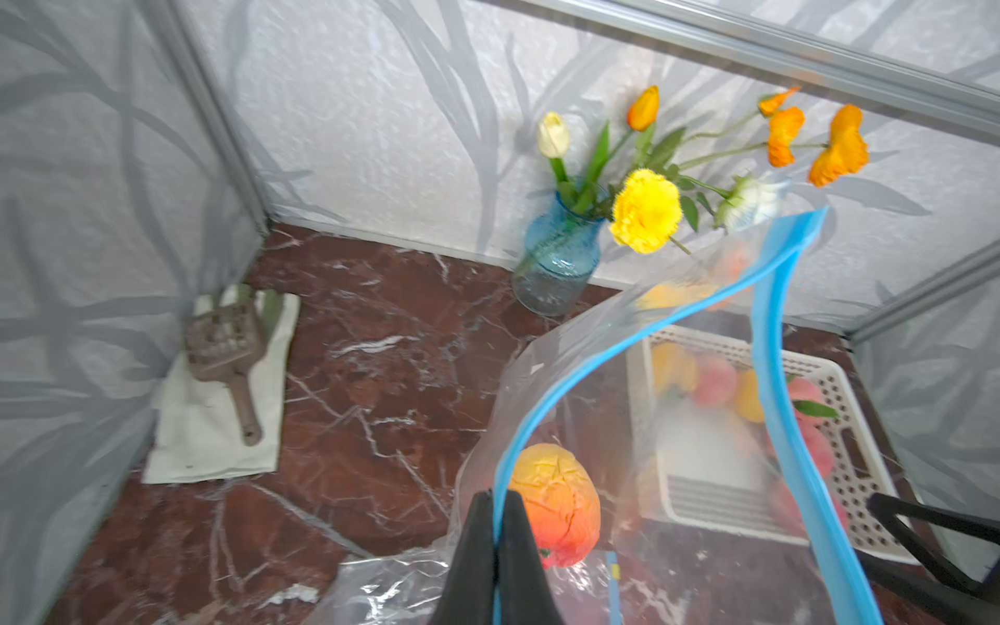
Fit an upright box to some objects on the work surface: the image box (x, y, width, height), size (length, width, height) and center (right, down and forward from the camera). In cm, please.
1. white cloth: [142, 294, 157, 189]; [21.1, 14.4, 2.1]; [-34.7, 8.8, 45.0] cm
2. blue glass vase: [511, 193, 95, 124]; [11.4, 5.6, 17.4]; [8.2, -6.1, 54.8] cm

